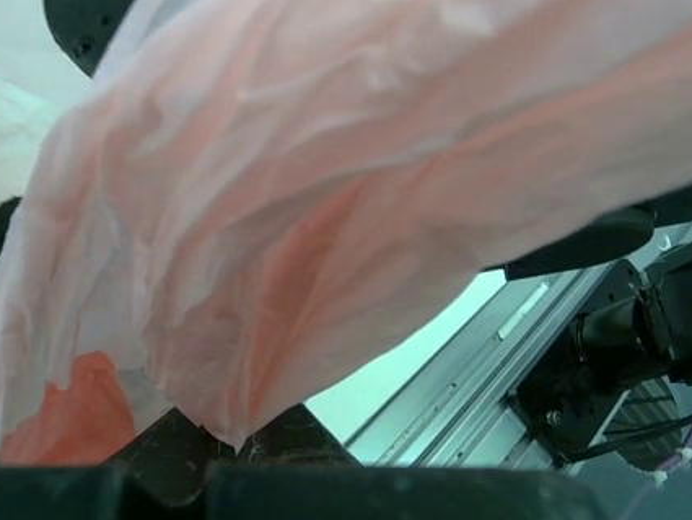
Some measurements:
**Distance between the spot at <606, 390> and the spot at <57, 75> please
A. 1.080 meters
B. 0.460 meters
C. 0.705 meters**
B

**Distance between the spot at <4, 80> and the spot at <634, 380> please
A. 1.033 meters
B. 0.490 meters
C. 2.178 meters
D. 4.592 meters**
B

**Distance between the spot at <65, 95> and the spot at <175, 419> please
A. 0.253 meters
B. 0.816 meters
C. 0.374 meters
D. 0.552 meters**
C

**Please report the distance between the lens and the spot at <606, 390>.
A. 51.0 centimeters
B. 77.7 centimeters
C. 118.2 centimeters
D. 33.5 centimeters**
A

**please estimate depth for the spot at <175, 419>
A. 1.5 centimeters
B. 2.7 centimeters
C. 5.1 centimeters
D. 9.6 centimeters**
D

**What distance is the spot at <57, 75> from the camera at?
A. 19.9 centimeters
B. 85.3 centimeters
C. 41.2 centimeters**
C

